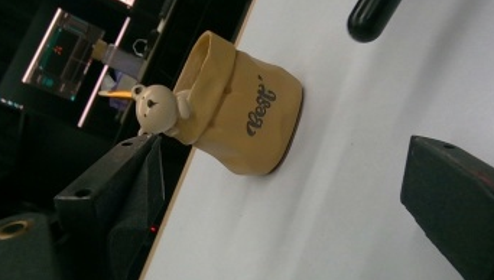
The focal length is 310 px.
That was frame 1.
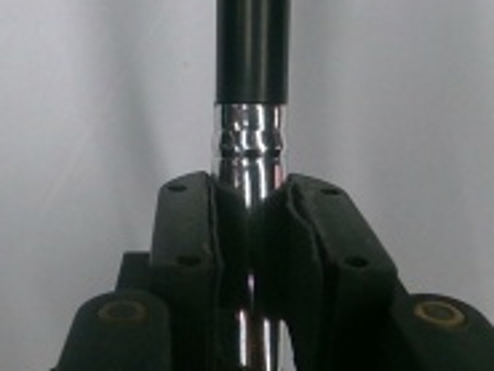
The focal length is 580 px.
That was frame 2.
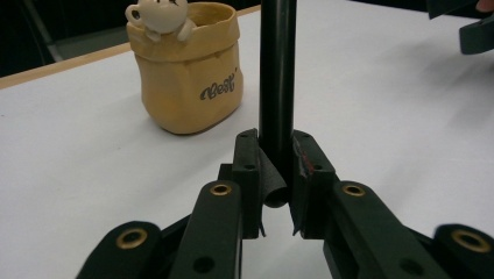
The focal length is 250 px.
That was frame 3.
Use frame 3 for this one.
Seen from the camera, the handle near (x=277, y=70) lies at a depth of 74 millimetres.
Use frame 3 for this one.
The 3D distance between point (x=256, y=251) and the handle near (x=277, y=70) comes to 93 millimetres.
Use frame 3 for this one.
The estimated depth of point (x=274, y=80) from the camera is 74 millimetres.
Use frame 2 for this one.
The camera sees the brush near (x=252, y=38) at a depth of 80 millimetres.
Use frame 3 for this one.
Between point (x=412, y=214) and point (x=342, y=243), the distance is 99 millimetres.
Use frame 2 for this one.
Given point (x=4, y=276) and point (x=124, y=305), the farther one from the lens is point (x=4, y=276).
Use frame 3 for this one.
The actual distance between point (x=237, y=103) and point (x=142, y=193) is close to 104 millimetres.
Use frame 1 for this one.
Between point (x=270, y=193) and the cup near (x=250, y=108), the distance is 61 millimetres.
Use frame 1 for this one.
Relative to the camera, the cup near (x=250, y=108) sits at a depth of 199 millimetres.
